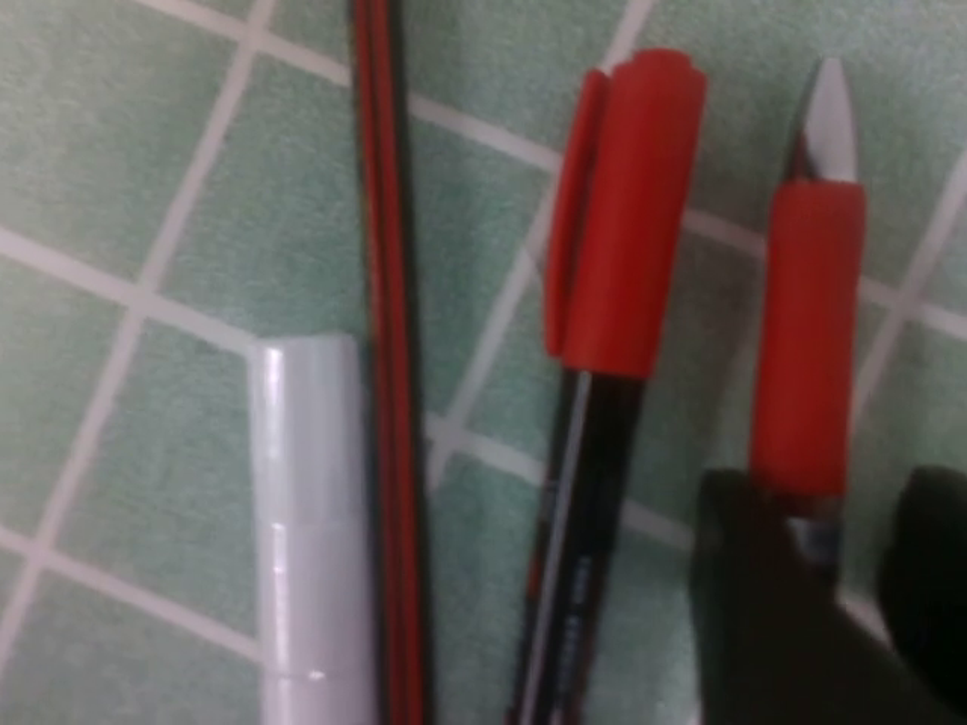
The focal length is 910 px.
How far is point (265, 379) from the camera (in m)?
0.124
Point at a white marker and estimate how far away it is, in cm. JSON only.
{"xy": [310, 514], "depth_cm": 12.3}
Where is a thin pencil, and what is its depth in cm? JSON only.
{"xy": [386, 301], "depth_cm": 13.0}
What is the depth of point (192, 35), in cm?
13.5
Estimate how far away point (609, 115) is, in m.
0.120
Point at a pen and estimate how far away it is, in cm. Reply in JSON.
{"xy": [804, 310], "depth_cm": 11.3}
